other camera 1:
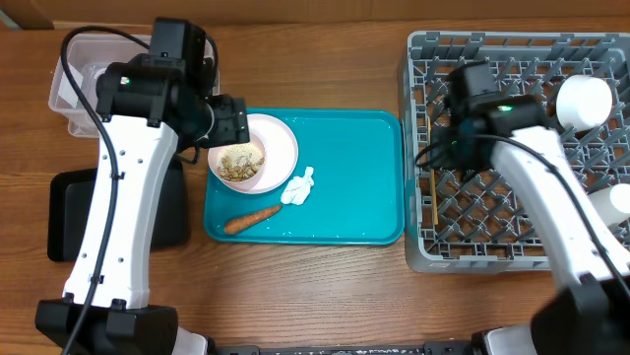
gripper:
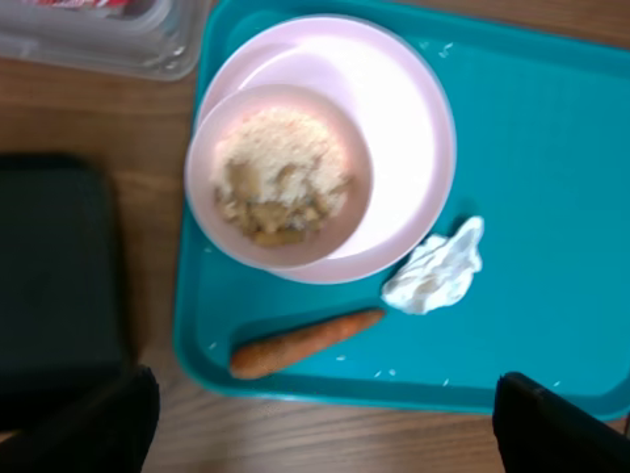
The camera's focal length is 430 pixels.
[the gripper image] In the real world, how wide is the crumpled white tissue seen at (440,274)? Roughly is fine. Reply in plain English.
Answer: 51 millimeters or so.
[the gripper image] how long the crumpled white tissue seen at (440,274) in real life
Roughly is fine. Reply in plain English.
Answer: Approximately 92 millimeters.
